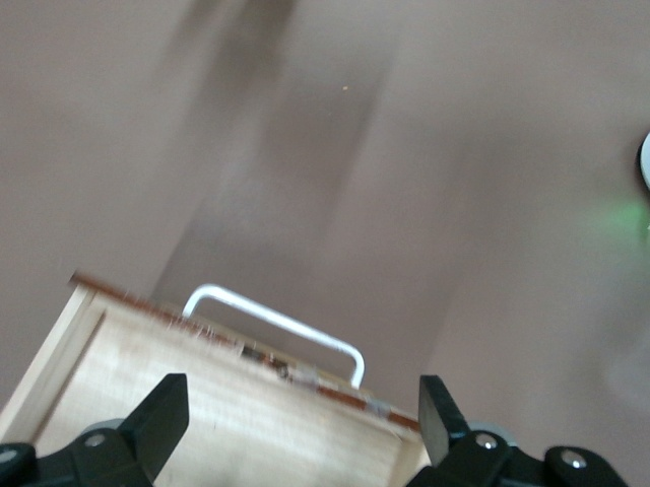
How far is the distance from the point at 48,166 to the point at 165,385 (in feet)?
1.53

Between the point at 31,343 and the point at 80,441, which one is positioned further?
the point at 31,343

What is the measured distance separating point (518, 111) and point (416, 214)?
23.6 cm

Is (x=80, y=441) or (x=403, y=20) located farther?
(x=403, y=20)

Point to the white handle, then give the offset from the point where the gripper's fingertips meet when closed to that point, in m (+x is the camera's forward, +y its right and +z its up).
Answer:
(277, 319), offset (0.325, -0.052, -0.026)

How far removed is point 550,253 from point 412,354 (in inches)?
9.93

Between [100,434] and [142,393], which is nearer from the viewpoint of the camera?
[100,434]

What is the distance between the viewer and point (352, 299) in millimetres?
507

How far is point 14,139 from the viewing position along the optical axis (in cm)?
47.7

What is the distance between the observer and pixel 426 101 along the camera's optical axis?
56.7cm

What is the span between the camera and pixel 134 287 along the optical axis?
47.0cm

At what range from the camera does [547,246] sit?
56.1 cm

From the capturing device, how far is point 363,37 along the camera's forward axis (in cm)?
56.8

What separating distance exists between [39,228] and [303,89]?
0.38 meters

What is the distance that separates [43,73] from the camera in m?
0.49

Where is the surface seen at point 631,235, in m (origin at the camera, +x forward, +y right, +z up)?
(0.585, 0.454, 0.018)

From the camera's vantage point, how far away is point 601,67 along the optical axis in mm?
625

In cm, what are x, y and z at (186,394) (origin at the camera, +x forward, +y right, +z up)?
(15.3, -5.5, -5.7)
